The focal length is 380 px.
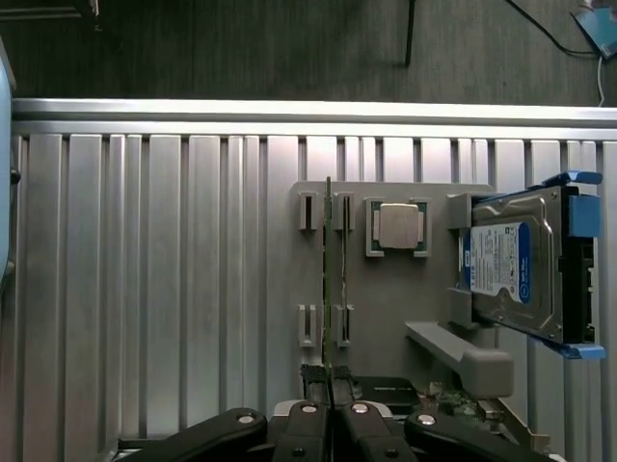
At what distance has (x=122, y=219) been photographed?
38.0cm

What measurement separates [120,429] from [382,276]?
0.301 metres

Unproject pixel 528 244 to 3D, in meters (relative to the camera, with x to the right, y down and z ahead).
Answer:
(0.158, 0.007, 0.268)

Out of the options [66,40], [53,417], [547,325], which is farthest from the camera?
[66,40]

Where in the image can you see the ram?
[328, 278]

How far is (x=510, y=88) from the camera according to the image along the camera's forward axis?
129.8cm

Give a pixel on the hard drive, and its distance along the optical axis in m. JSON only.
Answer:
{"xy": [515, 269], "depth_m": 0.283}

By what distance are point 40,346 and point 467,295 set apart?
0.415 m

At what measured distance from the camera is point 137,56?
1.227m

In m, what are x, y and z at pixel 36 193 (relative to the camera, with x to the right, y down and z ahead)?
(-0.272, -0.042, 0.377)

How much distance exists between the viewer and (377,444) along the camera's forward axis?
0.087 metres

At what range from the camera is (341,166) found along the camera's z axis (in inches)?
15.50

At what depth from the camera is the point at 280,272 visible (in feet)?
1.254

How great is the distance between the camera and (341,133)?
39.3 centimetres

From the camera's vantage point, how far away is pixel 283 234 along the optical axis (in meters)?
0.384

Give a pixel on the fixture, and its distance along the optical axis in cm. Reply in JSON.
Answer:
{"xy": [386, 308], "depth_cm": 38.0}

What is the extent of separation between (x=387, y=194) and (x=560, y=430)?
30.6 centimetres

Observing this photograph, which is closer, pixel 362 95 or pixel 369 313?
pixel 369 313

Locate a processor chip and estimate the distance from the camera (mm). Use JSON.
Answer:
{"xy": [400, 226], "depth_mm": 369}

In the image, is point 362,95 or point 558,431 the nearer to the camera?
point 558,431

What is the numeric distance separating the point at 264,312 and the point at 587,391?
349 mm
